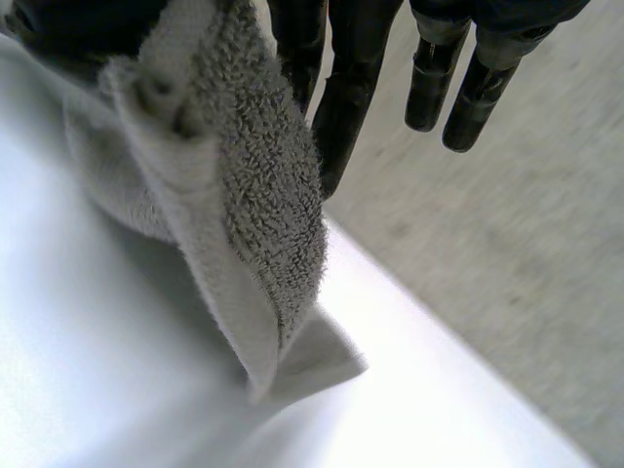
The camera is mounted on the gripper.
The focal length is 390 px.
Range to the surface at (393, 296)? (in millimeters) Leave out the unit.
607
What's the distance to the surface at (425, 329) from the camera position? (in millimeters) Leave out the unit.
582
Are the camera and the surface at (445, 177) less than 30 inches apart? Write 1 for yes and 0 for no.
1
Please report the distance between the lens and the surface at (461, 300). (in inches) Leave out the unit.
24.1
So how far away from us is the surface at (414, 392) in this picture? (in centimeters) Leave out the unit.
44.9
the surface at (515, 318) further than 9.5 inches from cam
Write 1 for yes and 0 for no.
1
